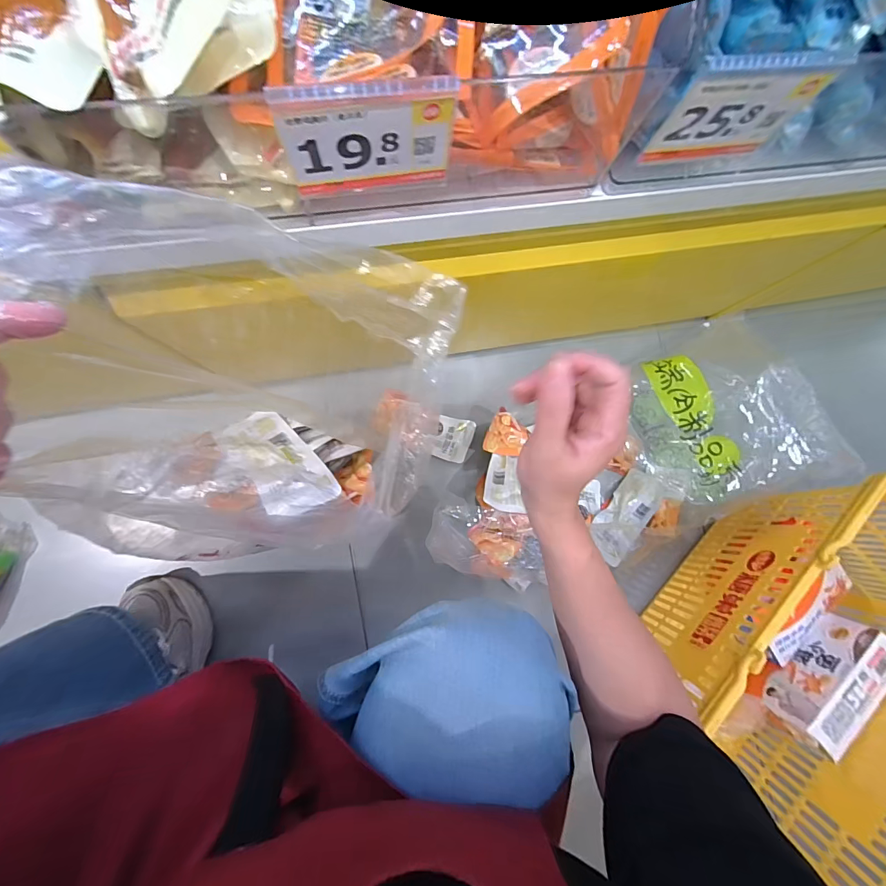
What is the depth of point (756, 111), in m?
0.242
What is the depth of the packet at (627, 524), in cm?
64.7
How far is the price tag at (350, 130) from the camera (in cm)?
21.7
